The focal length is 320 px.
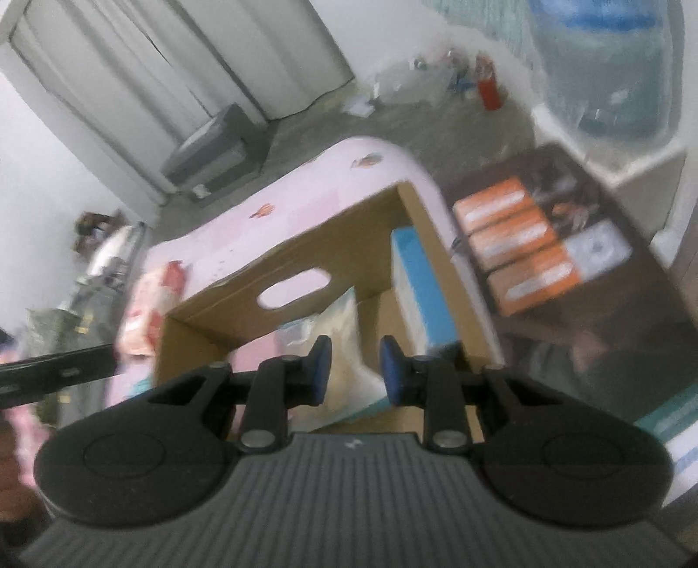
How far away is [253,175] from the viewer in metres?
1.81

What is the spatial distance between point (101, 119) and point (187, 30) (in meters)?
1.07

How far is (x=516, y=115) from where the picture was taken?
3.578ft

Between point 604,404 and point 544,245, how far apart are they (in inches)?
7.29

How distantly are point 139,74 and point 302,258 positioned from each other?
2453 mm

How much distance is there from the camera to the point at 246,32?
62.34 inches

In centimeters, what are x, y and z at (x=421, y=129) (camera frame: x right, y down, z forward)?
(29.3, -61.3, 131.4)

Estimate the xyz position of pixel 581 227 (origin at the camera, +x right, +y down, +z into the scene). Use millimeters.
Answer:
(261, -50, 307)

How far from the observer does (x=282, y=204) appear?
51.6 cm

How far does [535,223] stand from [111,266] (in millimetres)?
877

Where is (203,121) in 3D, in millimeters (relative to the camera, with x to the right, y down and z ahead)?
(-1090, -1086, 2020)

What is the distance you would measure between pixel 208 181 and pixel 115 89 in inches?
47.02

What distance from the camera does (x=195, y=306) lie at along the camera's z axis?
0.28 meters

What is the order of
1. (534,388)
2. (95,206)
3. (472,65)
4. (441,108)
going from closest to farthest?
(534,388), (472,65), (441,108), (95,206)

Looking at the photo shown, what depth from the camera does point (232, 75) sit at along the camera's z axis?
1.84 m

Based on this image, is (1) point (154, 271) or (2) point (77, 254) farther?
(2) point (77, 254)

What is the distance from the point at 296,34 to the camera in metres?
1.64

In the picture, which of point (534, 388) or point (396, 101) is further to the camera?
point (396, 101)

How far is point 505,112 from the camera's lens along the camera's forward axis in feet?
3.71

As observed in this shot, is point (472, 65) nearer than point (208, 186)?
Yes

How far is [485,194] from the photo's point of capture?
397 millimetres

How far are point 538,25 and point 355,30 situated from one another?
5.043ft

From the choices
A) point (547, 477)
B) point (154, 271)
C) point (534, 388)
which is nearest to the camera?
point (547, 477)
